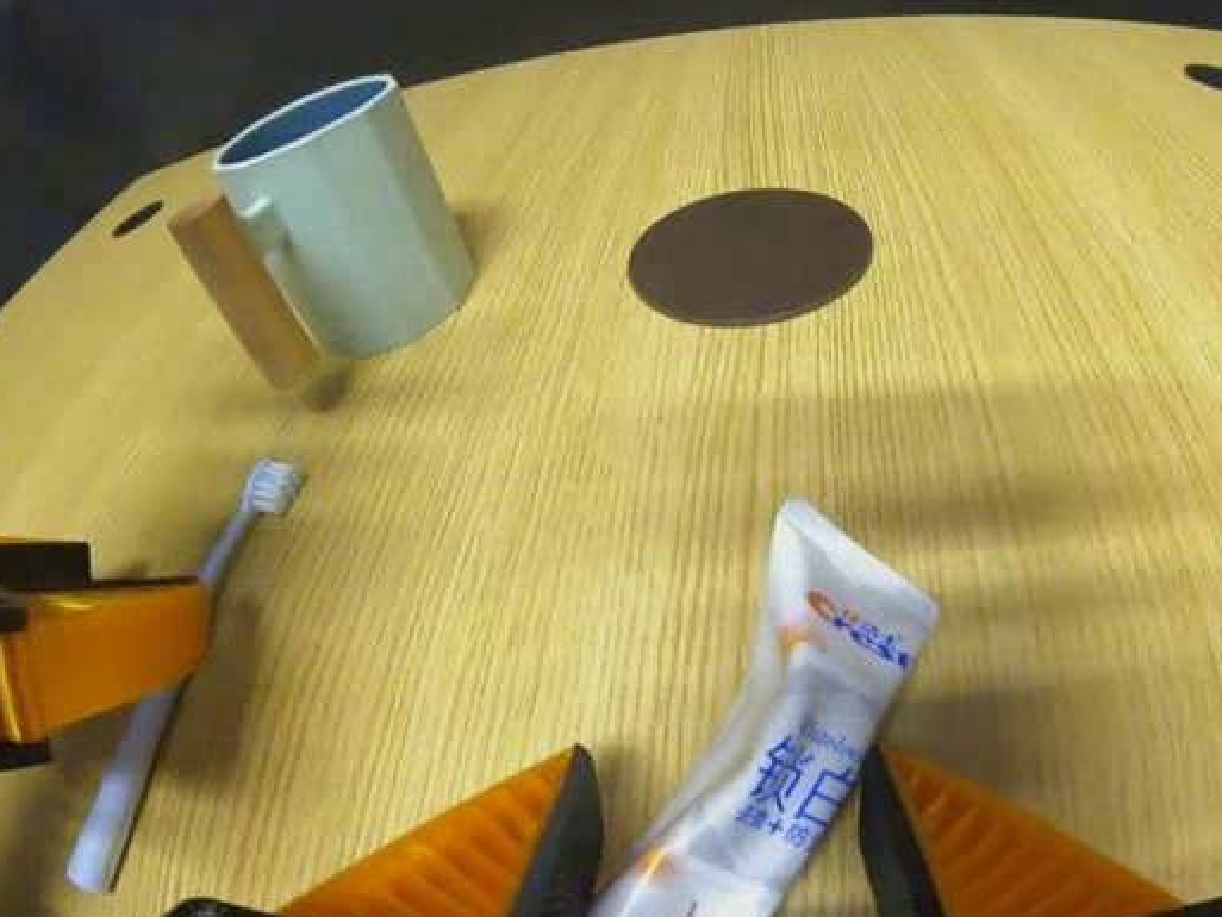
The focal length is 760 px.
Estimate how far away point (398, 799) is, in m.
0.151
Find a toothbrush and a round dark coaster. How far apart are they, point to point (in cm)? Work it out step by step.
Toothbrush: at (272, 484), depth ≈ 21.7 cm
Round dark coaster: at (749, 258), depth ≈ 26.8 cm
Gap across the image ≈ 18.2 cm
Depth gap = 26.8 - 21.7 = 5.1 cm
Total distance = √(gap across the image² + depth gap²) = √(18.2² + 5.1²) = 18.9 cm
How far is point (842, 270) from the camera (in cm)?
25.6
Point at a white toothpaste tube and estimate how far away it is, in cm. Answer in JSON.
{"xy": [844, 627], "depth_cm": 15.2}
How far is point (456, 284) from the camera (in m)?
0.272
